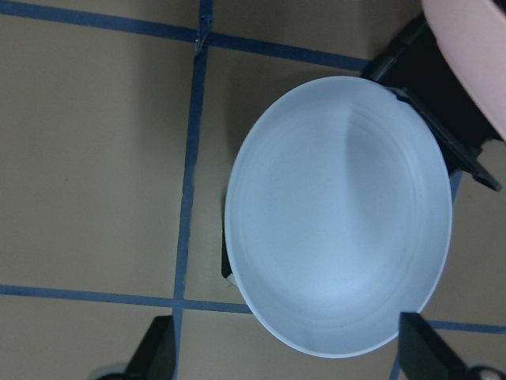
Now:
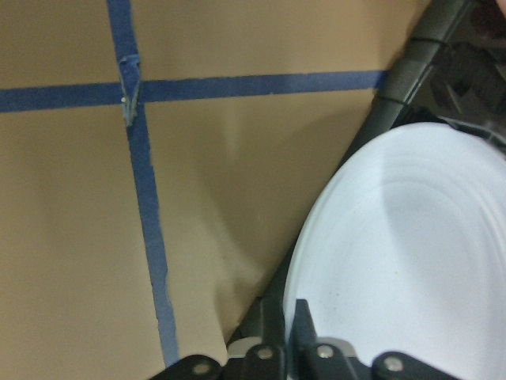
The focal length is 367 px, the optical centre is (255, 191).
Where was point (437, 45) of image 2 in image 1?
[404, 47]
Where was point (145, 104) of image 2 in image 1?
[209, 46]
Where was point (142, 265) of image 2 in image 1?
[182, 150]
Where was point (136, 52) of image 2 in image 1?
[210, 14]
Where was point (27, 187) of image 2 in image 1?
[130, 79]
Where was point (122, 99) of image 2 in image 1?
[196, 40]
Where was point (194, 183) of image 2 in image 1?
[226, 104]
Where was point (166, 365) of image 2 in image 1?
[179, 228]
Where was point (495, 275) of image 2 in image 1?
[423, 225]
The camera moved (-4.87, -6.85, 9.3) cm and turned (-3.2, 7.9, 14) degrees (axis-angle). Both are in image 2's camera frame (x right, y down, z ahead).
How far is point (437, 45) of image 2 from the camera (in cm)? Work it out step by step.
In image 1: (404, 47)
Lens distortion: small
With the camera's turn undone = (404, 47) rotated by (3.2, -7.9, -14) degrees = (311, 3)
Shift in x = 311 - 437 = -126 px
Pixels from centre = 311 - 255 = 56 px
Depth = (focal length × move right - pixels from centre × move ahead) / shift = (367 × (-4.87) - 56 × 9.3) / (-126) = (-1787.29 - 520.8) / (-126) = -2308.09 / (-126) = 18.3 cm
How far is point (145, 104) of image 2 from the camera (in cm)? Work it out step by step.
In image 1: (209, 46)
Lens distortion: small
With the camera's turn undone = (209, 46) rotated by (3.2, -7.9, -14) degrees = (116, 39)
Shift in y = 39 - 104 = -65 px
Pixels from centre = 39 - 191 = -152 px
Depth = (focal length × move down - pixels from centre × move ahead) / shift = (367 × (-6.85) - (-152) × 9.3) / (-65) = (-2513.95 - (-1413.6)) / (-65) = -1100.35 / (-65) = 16.9 cm
